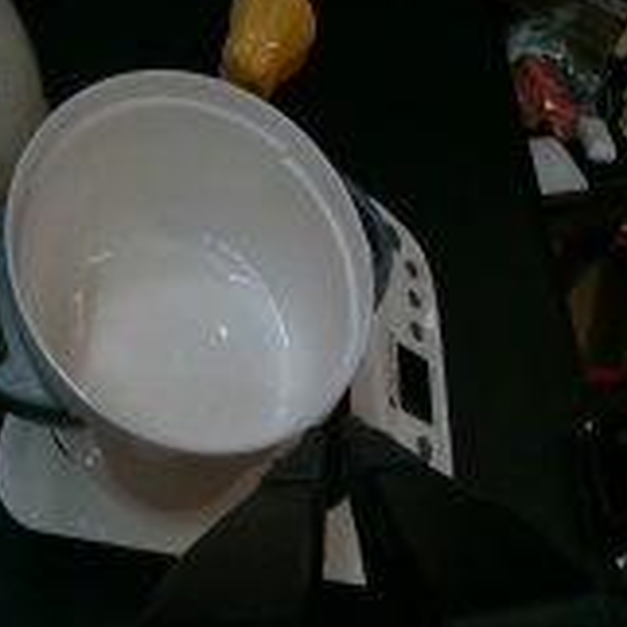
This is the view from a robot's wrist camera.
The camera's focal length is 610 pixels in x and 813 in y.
[request] Estimate how far from the lens the spot at <593, 465> is.
(a) 53.8 centimeters
(b) 18.9 centimeters
(c) 31.9 centimeters
(d) 90.8 centimeters
[reply] c
[request] Looking at this photo, what's the depth of the spot at <438, 364>?
(a) 11.0 centimeters
(b) 18.2 centimeters
(c) 49.9 centimeters
(d) 30.1 centimeters
[reply] d
[request] Guess how far the spot at <247, 165> is from the lens.
(a) 38.3 centimeters
(b) 24.7 centimeters
[reply] b
[request] For this image, determine the depth of the spot at <25, 597>.
(a) 5.1 centimeters
(b) 10.4 centimeters
(c) 21.2 centimeters
(d) 43.1 centimeters
[reply] c
